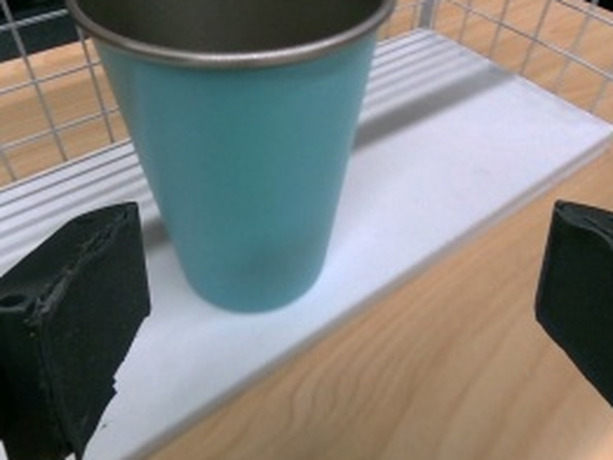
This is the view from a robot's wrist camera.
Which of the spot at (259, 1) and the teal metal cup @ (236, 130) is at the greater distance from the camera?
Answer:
the spot at (259, 1)
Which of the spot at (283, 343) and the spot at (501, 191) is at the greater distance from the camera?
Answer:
the spot at (501, 191)
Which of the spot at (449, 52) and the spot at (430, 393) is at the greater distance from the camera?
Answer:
the spot at (449, 52)
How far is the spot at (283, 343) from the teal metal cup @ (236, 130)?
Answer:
9.8 cm
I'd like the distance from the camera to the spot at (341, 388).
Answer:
19.6 cm
